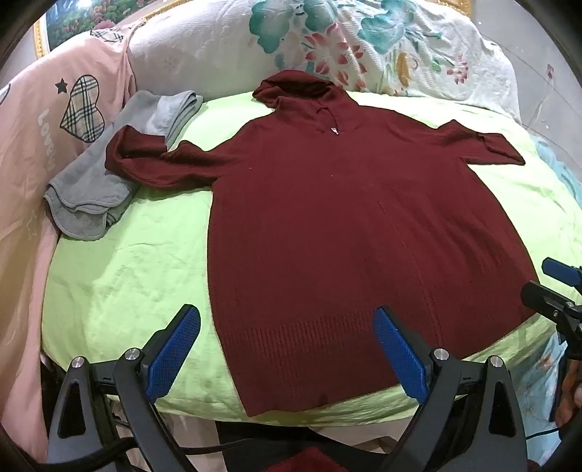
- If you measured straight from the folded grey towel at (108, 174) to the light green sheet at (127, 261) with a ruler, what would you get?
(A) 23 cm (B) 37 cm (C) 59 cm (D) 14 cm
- A
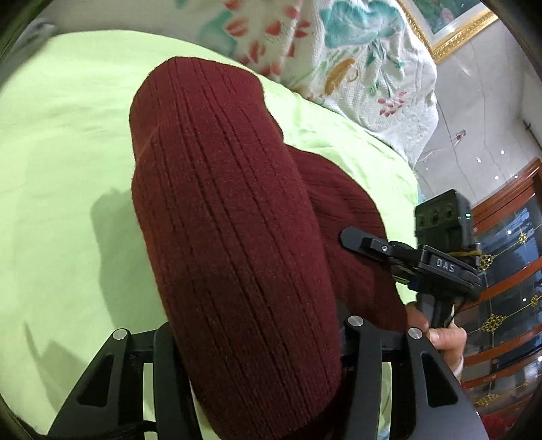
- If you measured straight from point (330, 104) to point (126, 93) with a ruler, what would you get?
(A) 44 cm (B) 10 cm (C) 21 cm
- A
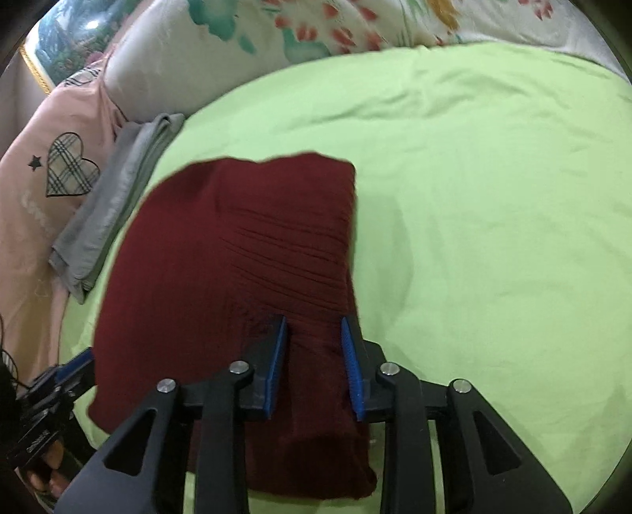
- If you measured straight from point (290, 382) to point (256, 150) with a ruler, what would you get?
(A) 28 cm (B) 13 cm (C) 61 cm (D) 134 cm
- A
